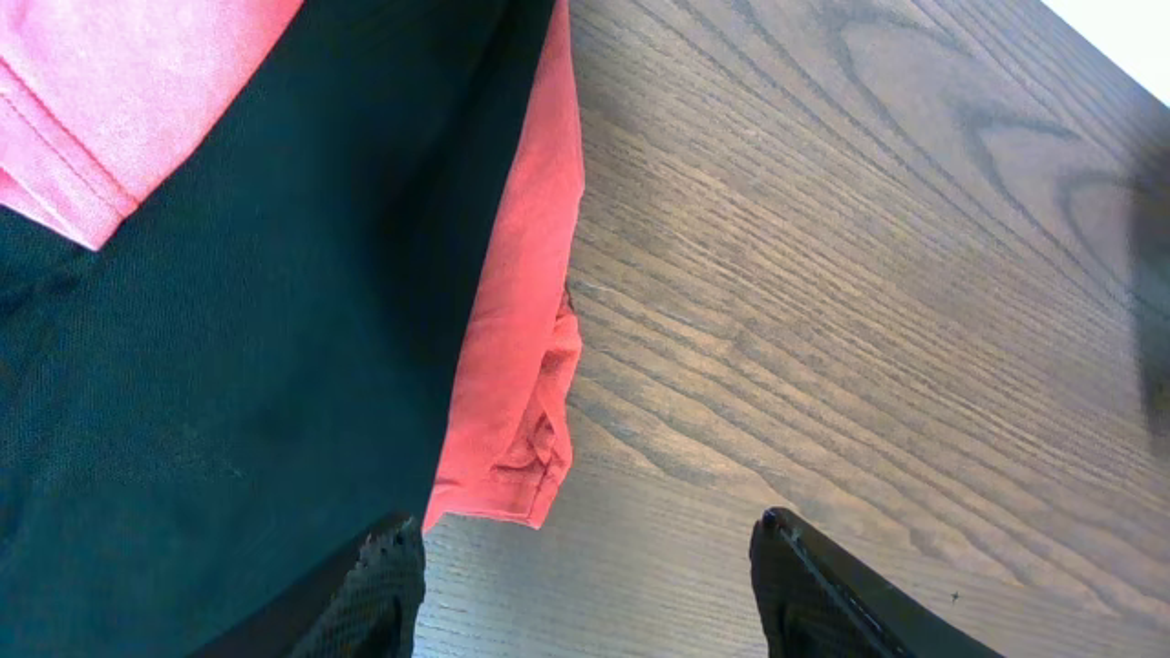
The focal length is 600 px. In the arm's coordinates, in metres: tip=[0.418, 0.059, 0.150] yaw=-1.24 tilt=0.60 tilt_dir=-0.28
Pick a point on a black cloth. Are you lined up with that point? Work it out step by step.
Black cloth: at (229, 350)
Spot straight below the gripper: (449, 426)
Gap right in the picture ~ -0.072 m
Gap up in the picture ~ 0.029 m
Picture right, in the arm's axes = (cos(yaw), sin(yaw)) = (cos(-1.24), sin(-1.24)) = (0.325, -0.946)
Picture up, in the arm's axes = (-sin(yaw), cos(yaw)) = (0.946, 0.325)
Move = gap right * picture right + gap up * picture up = -0.072 * (0.325, -0.946) + 0.029 * (0.946, 0.325) = (0.004, 0.078) m
New position = tip + move = (0.418, 0.059) + (0.004, 0.078) = (0.422, 0.137) m
Distance to move = sqrt(0.004**2 + 0.078**2) = 0.078 m
Lined up (within 0.02 m)? 0.078 >= 0.02, so no
